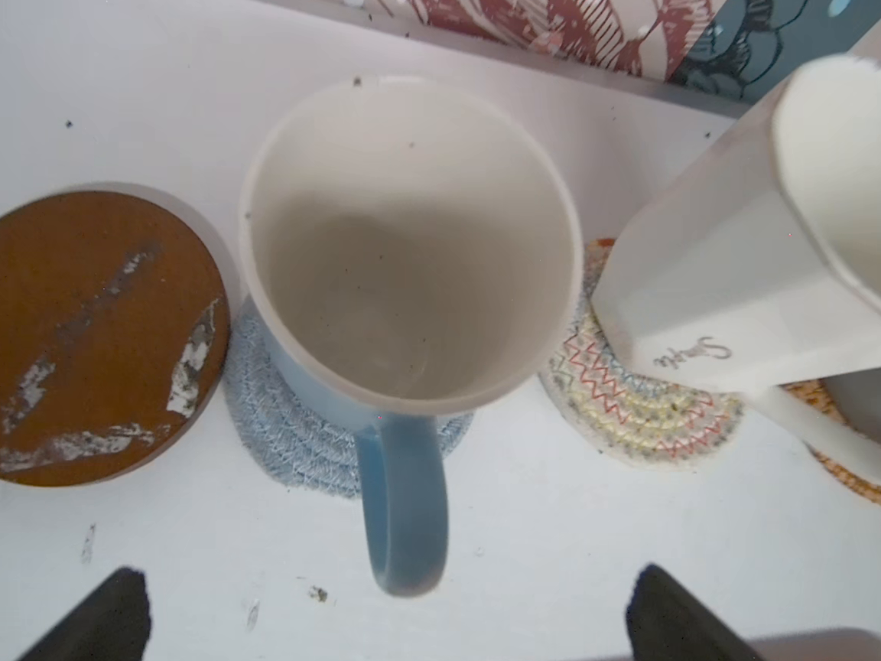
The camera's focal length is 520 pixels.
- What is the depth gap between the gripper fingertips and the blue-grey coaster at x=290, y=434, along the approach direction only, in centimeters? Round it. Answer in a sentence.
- The approach depth from the fingertips to the blue-grey coaster at x=290, y=434 is about 10 cm.
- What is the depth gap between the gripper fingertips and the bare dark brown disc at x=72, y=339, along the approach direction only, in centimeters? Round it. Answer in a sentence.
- The approach depth from the fingertips to the bare dark brown disc at x=72, y=339 is about 11 cm.
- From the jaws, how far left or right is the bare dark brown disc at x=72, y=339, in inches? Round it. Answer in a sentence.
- The lateral shift required before the jaws line up with the bare dark brown disc at x=72, y=339 is 5 in to the left.
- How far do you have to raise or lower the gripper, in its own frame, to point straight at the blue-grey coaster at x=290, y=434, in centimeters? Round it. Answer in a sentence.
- In the end effector's frame, the vertical correction needed to align with the blue-grey coaster at x=290, y=434 is 5 cm down.
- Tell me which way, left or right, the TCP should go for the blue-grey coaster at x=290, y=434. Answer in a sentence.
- Aligning the TCP with the blue-grey coaster at x=290, y=434 requires a shift to the left.
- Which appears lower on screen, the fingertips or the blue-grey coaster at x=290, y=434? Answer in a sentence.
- In the photo, the fingertips appear lower than the blue-grey coaster at x=290, y=434.
